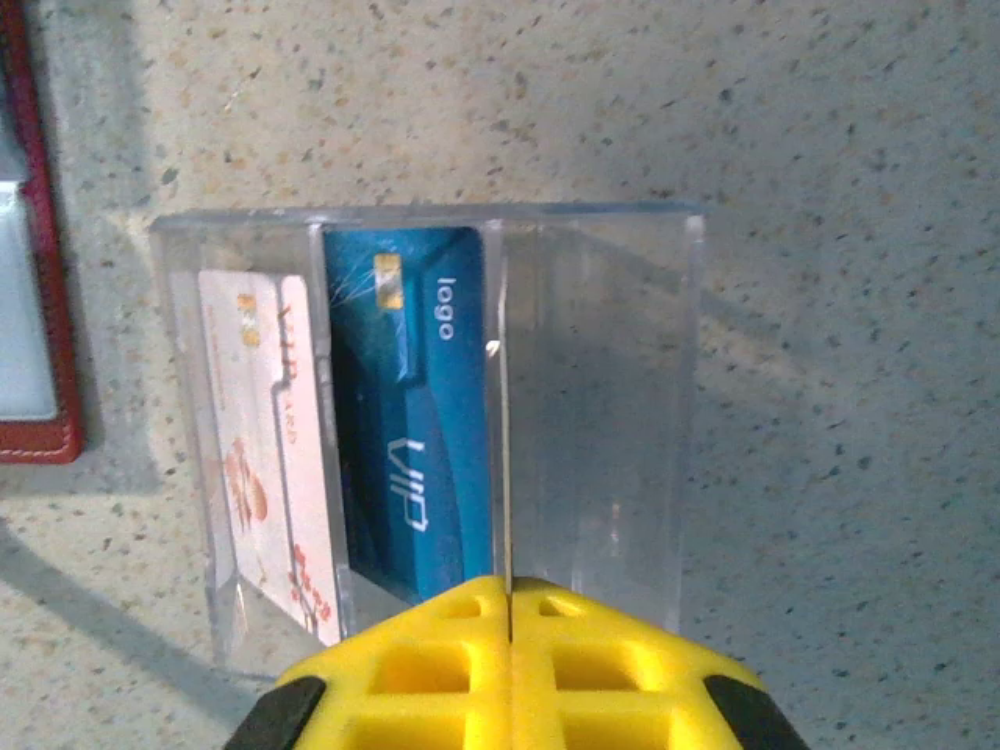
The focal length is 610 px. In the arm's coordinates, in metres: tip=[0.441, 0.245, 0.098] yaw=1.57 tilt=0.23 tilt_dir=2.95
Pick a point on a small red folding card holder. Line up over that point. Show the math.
Small red folding card holder: at (53, 441)
Where the gripper would land: (504, 529)
Gap right in the image ≈ -0.122 m
Gap up in the image ≈ 0.002 m
Image right, in the arm's axes = (cos(yaw), sin(yaw)) = (cos(1.57), sin(1.57)) = (0.001, 1.000)
Image up, in the arm's axes = (-sin(yaw), cos(yaw)) = (-1.000, 0.001)
Move = gap right · image right + gap up · image up = -0.122 · (0.001, 1.000) + 0.002 · (-1.000, 0.001) = (-0.002, -0.122) m
Target = tip + move = (0.441, 0.245) + (-0.002, -0.122) = (0.439, 0.123) m
Length of the move = √((-0.002)² + (-0.122)²) = 0.122 m
Lined up before moving (within 0.02 m)? 0.122 ≥ 0.02, so no
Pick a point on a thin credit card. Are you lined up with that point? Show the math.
Thin credit card: at (403, 285)
Where the gripper would land: (504, 529)
Gap right in the image ≈ -0.018 m
Gap up in the image ≈ 0.046 m
Image right, in the arm's axes = (cos(yaw), sin(yaw)) = (cos(1.57), sin(1.57)) = (0.001, 1.000)
Image up, in the arm's axes = (-sin(yaw), cos(yaw)) = (-1.000, 0.001)
Move = gap right · image right + gap up · image up = -0.018 · (0.001, 1.000) + 0.046 · (-1.000, 0.001) = (-0.046, -0.018) m
Target = tip + move = (0.441, 0.245) + (-0.046, -0.018) = (0.395, 0.227) m
Length of the move = √((-0.046)² + (-0.018)²) = 0.049 m
Lined up (within 0.02 m)? 0.049 ≥ 0.02, so no
